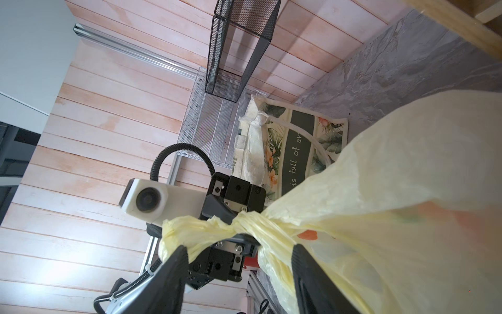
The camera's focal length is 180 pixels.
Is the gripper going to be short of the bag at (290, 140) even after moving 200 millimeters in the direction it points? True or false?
True.
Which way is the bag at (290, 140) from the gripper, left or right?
Right.
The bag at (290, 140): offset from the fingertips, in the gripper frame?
Right 133 millimeters; down 80 millimeters; forward 341 millimeters.
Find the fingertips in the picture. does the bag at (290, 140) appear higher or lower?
Higher.
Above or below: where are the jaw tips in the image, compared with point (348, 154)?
Below.
